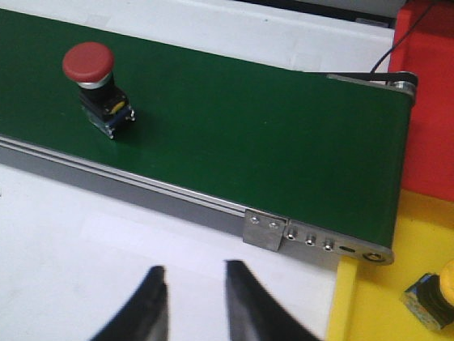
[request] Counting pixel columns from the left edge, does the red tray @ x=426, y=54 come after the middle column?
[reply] yes
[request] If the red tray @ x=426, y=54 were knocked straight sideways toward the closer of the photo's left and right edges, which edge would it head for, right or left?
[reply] right
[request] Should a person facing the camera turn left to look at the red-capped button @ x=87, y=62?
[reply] no
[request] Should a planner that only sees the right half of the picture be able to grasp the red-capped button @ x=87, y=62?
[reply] no
